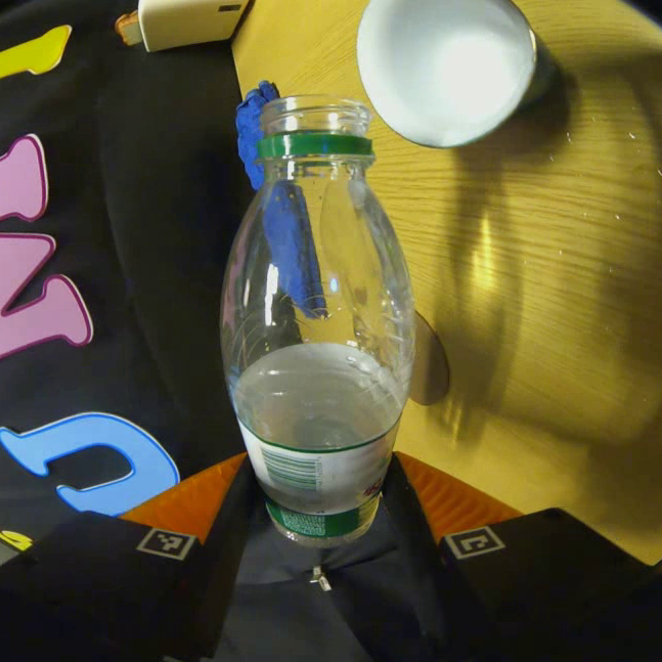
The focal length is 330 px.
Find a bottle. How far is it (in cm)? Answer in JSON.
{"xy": [318, 319], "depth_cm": 7.7}
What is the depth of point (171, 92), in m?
0.376
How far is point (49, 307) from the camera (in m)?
0.370
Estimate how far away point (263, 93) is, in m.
0.309
